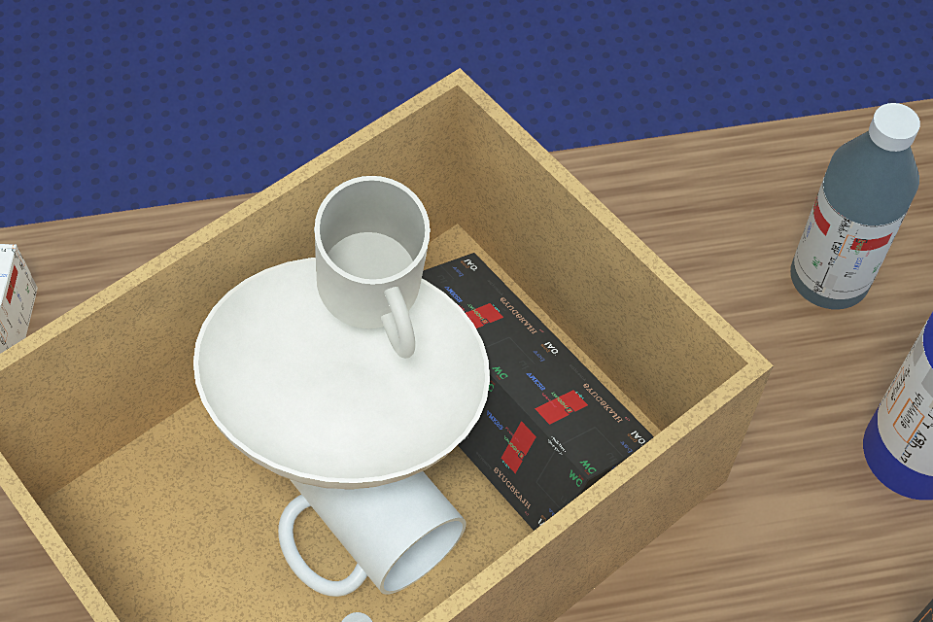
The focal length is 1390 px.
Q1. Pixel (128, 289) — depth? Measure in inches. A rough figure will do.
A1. 34

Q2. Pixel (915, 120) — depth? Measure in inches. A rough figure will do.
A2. 36

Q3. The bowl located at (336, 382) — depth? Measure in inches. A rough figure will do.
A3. 36

